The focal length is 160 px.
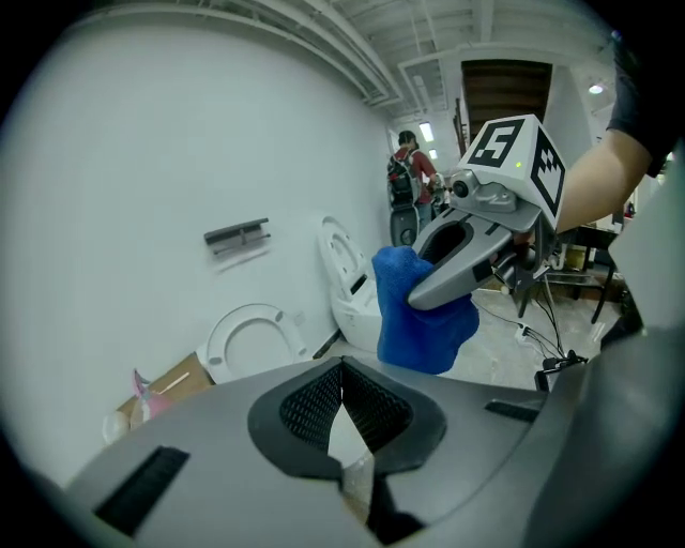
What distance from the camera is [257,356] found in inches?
20.83

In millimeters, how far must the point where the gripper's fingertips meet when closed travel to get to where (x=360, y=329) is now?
1050

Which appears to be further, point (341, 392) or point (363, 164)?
point (363, 164)

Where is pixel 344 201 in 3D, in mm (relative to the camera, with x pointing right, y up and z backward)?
(16, 668, -1375)

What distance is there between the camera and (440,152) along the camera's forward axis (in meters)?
3.60

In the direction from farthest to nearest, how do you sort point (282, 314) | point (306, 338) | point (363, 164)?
point (363, 164)
point (306, 338)
point (282, 314)

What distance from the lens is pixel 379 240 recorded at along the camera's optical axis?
203.8cm

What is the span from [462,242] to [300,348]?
0.71m

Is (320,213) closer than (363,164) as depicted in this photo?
Yes

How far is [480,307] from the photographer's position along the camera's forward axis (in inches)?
52.09

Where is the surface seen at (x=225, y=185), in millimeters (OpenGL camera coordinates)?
(-549, 427, -608)

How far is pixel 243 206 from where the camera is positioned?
2.292 feet

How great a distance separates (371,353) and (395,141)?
3660mm

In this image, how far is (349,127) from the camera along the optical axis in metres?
1.39

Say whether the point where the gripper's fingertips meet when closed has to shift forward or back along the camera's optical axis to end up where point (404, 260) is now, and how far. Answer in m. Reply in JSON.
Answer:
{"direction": "forward", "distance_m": 0.032}

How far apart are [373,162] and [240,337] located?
2303mm

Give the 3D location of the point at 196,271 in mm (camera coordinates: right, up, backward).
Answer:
(-615, 21, -550)

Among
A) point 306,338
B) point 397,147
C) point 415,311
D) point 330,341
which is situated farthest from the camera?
point 397,147

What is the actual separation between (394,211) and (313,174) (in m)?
0.91

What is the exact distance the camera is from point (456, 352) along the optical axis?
0.16 m

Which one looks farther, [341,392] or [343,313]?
[343,313]

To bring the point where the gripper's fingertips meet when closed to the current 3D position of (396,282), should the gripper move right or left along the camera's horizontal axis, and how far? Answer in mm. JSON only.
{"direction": "right", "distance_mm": 41}

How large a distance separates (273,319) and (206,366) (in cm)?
28.6

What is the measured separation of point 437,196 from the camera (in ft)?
4.76

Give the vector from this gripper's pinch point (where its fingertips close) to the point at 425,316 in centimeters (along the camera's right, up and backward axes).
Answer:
(7.2, 1.5, -3.3)

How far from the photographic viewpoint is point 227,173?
604 millimetres

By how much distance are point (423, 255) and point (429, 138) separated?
17.649ft
